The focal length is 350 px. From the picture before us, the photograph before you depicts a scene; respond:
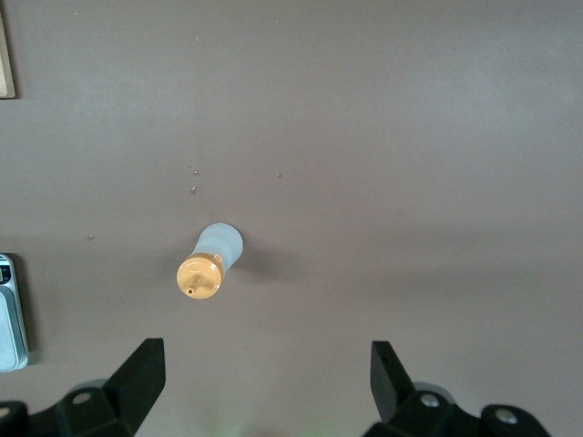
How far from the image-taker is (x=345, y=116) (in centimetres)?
53.9

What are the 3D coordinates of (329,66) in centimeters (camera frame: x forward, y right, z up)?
(52.5, 5.3, 22.9)

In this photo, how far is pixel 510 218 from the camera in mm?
571

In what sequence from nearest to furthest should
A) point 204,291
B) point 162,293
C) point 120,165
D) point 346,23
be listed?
point 204,291, point 346,23, point 120,165, point 162,293

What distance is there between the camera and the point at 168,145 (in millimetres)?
546

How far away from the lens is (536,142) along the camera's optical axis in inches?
21.55

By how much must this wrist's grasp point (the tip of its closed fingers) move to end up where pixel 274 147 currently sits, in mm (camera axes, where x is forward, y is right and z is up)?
(383, -19, 173)

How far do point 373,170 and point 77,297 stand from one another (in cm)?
53.8

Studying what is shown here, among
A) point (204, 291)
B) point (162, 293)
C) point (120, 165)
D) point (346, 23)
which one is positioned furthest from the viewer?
point (162, 293)

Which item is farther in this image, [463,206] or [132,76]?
[463,206]

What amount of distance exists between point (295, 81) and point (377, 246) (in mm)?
290

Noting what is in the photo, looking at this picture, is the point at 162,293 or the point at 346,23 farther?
the point at 162,293

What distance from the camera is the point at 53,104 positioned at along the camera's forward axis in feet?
1.750

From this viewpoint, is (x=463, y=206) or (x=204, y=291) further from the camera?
(x=463, y=206)

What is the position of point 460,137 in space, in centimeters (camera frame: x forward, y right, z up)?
(54.6, 25.9, 12.8)

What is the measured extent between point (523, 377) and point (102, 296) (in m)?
0.754

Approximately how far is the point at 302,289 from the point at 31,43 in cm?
55.8

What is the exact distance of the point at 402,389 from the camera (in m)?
0.114

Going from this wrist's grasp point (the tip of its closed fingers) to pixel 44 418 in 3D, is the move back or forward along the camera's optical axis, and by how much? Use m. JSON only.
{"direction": "back", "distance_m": 0.061}

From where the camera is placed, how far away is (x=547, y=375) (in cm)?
62.6

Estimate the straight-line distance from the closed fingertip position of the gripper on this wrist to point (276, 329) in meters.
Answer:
0.462

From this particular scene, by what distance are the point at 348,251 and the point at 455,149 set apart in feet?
0.764

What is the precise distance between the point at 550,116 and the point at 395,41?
0.269 metres

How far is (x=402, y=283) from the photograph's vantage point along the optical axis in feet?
1.942

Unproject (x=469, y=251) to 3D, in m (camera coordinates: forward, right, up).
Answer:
(0.582, 0.291, -0.053)

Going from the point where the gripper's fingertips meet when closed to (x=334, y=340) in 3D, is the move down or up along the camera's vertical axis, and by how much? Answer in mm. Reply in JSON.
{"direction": "down", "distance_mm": 151}

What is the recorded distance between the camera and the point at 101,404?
103mm
